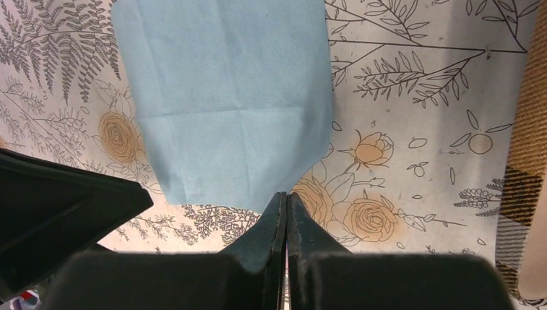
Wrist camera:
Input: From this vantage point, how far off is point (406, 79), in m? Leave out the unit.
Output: 0.14
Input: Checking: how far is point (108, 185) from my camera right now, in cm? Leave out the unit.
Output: 18
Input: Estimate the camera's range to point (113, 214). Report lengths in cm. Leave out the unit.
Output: 19
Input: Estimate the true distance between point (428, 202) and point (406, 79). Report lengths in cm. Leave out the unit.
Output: 6
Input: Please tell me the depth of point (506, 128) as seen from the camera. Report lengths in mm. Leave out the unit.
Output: 126
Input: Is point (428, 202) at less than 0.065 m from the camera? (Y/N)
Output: N
